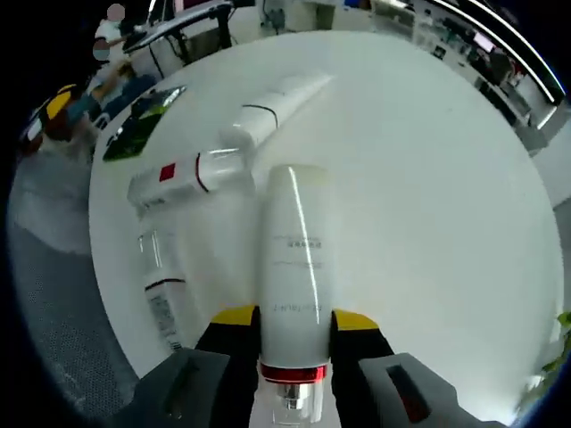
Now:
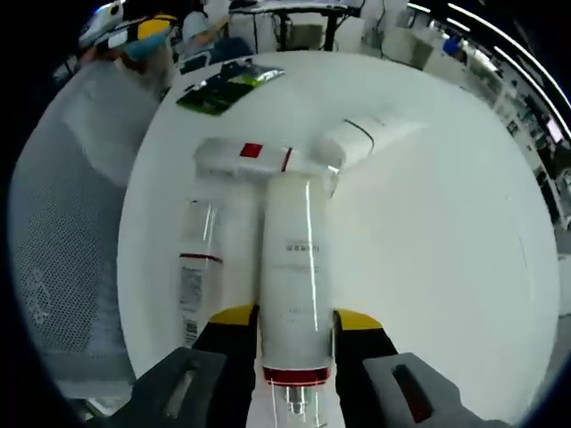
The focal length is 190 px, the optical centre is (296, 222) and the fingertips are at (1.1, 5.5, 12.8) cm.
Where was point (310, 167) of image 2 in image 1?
[219, 163]
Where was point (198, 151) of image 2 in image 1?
[129, 192]
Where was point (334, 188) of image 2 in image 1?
[249, 172]
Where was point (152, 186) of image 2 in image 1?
[109, 240]
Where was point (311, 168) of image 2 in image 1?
[220, 164]
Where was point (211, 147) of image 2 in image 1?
[138, 184]
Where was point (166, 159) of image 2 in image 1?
[111, 211]
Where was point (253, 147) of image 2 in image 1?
[169, 168]
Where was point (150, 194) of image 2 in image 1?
[110, 248]
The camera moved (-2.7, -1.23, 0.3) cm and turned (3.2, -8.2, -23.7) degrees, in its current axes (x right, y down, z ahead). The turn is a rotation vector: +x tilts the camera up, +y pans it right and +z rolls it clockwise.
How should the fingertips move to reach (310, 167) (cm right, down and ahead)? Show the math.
In image 1: (219, 163)
Lens distortion: too large to triangulate
Depth by eye ~ 13.5 cm
Right of the camera ~ 1.0 cm
Down from the camera ~ -4.1 cm
From the fingertips = (right, down, depth) - fingertips = (1.0, -4.1, 13.5) - (1.1, 5.5, 12.8) = (-0.1, -9.6, 0.7) cm
Between the fingers? no
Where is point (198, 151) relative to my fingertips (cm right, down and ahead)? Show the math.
In image 1: (129, 192)
Lens distortion: too large to triangulate
Depth by eye ~ 13.9 cm
Right of the camera ~ -8.4 cm
Down from the camera ~ -6.2 cm
From the fingertips = (right, down, depth) - fingertips = (-8.4, -6.2, 13.9) - (1.1, 5.5, 12.8) = (-9.5, -11.7, 1.1) cm
Between the fingers? no
